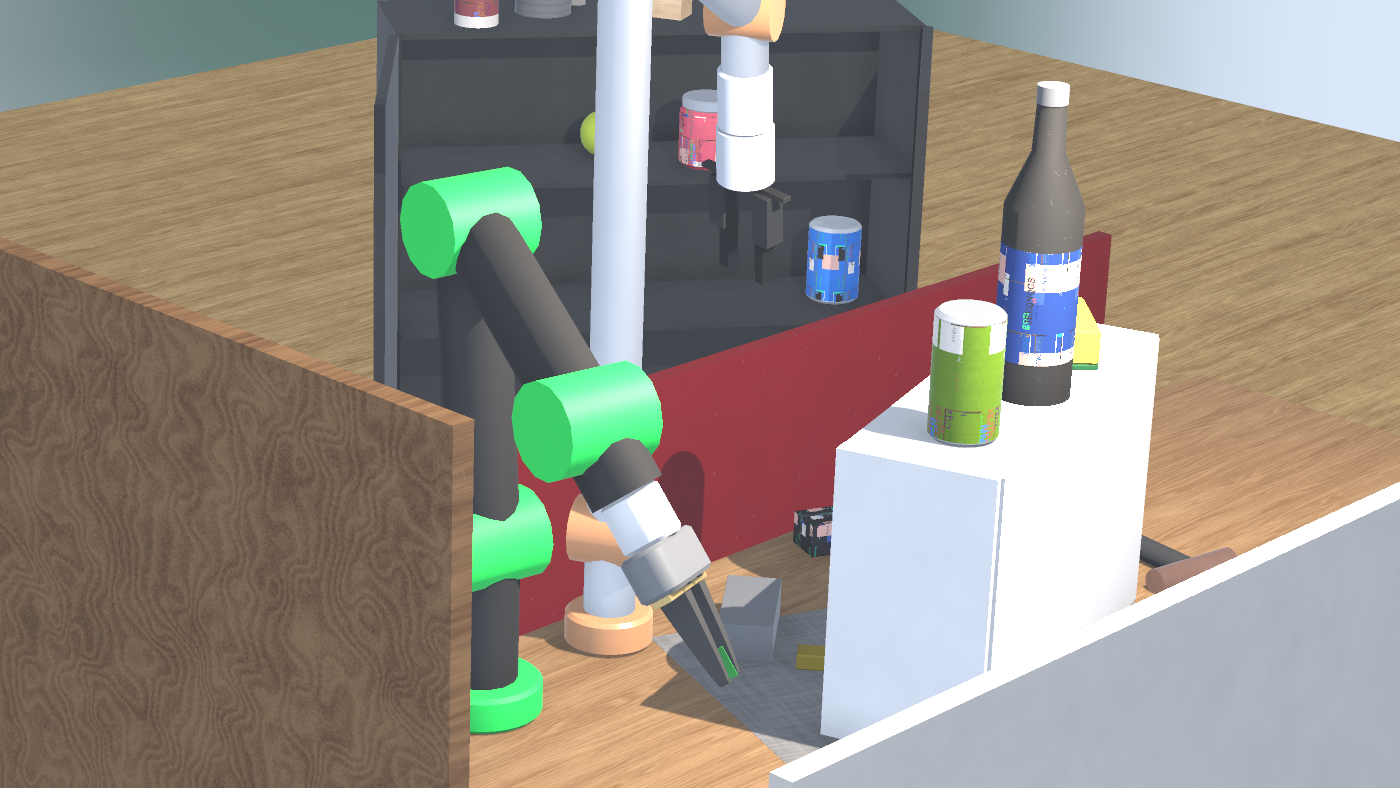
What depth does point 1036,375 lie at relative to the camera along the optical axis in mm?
3011

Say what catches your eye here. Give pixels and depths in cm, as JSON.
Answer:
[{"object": "can", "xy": [967, 373], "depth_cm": 288.4}, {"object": "bottle", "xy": [1042, 261], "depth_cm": 297.2}]

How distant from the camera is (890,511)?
2.892 m

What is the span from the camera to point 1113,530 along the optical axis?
125.86 inches

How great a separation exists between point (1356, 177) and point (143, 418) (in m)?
5.483

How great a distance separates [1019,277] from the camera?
9.793 feet

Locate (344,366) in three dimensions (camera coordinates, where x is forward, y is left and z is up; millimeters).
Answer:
(6056, 669, 52)

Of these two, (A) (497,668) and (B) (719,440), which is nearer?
(A) (497,668)

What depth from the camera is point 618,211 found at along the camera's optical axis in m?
2.993

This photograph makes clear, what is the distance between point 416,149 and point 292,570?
2.107 m

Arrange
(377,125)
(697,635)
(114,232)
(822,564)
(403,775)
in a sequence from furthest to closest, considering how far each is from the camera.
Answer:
(114,232)
(377,125)
(822,564)
(697,635)
(403,775)

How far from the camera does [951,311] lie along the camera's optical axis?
2.891 metres

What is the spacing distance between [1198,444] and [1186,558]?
415 millimetres

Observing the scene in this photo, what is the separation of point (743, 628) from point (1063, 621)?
0.310 metres

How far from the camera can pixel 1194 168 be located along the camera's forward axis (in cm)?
757.3

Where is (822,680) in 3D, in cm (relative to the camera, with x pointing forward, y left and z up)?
(310.5, -11.8, -27.7)

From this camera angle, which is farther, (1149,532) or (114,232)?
(114,232)

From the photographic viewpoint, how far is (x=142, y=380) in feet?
8.040
